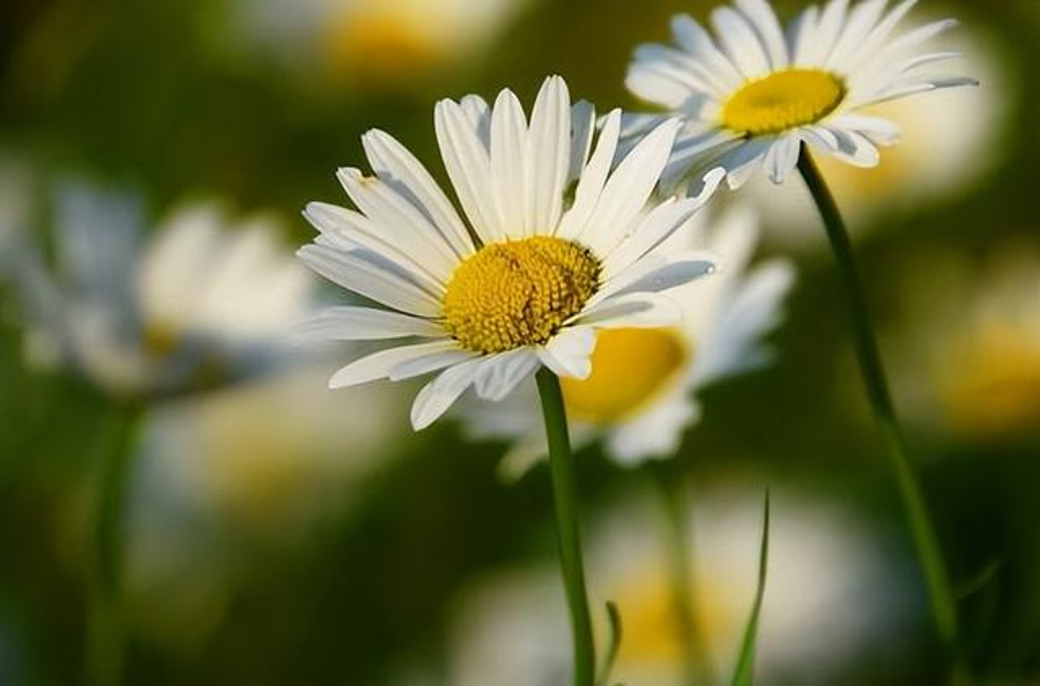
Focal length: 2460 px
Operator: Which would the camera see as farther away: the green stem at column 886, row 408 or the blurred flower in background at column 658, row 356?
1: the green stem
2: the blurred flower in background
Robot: 2
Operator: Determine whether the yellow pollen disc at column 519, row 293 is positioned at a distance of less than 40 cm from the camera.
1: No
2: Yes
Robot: 2
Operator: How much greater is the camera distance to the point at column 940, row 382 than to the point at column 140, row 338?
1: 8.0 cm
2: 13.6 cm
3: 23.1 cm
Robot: 1
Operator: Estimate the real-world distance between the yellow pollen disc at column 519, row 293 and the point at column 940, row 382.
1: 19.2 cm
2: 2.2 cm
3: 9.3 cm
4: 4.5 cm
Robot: 1
